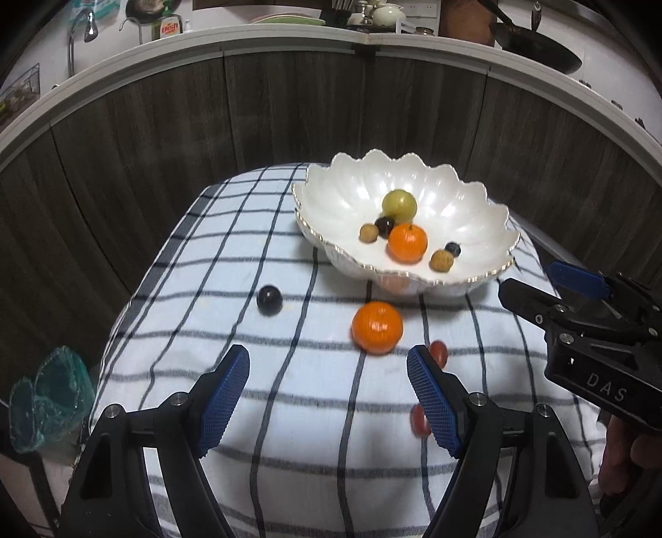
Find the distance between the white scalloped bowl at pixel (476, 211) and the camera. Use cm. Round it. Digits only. 31
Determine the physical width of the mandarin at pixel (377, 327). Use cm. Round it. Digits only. 4
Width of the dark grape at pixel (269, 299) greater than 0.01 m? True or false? true
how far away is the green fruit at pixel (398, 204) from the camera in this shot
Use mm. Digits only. 304
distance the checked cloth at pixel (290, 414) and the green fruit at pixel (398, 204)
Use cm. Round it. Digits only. 27
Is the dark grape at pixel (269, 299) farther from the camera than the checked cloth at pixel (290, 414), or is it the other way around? dark grape
